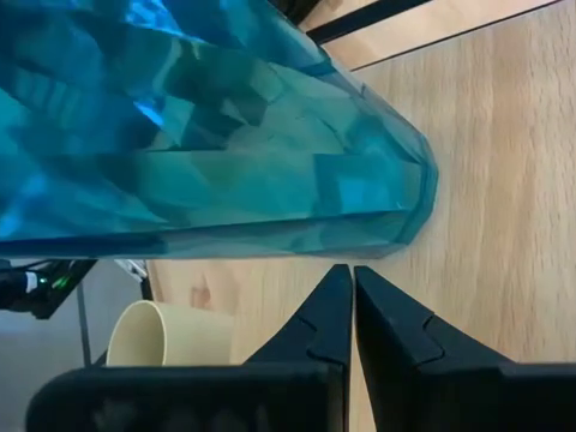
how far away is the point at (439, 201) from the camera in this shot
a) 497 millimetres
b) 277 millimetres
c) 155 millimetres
c) 155 millimetres
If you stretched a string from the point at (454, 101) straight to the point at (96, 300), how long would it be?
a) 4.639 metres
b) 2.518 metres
b) 2.518 metres
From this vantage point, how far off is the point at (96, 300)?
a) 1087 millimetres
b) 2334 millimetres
b) 2334 millimetres
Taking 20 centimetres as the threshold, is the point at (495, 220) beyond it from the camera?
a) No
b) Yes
a) No
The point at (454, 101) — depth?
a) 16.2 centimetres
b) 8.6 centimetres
a) 16.2 centimetres
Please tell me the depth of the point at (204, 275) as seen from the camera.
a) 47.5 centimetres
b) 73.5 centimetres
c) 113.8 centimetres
a) 47.5 centimetres
